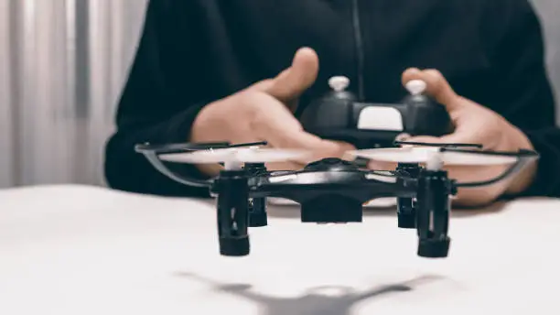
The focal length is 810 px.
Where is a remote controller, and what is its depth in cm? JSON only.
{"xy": [375, 116], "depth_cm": 58.6}
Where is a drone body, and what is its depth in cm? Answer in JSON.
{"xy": [341, 177], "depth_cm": 37.4}
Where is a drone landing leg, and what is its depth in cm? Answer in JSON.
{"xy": [433, 213], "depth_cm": 36.0}
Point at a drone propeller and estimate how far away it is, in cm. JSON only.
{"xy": [436, 154], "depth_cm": 36.9}
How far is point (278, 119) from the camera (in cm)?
64.4
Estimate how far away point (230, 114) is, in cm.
68.5
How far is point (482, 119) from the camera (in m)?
0.680
